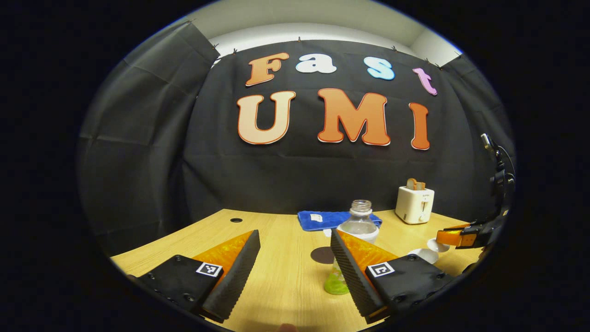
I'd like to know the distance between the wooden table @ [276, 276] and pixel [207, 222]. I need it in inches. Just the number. 15.3
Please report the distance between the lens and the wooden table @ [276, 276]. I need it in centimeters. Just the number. 21.5
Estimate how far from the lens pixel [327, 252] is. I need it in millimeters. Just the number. 309
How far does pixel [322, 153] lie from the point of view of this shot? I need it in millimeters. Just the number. 620
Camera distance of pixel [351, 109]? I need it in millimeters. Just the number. 603
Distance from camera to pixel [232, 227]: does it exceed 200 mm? yes
